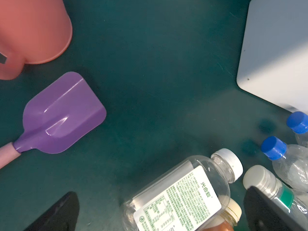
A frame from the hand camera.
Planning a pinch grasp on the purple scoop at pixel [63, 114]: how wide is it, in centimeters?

6.8 centimeters

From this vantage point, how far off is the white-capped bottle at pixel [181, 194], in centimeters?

18.5 centimeters

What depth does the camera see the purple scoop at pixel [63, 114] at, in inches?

7.6 inches

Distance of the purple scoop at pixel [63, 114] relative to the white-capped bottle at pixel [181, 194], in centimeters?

16.2 centimeters

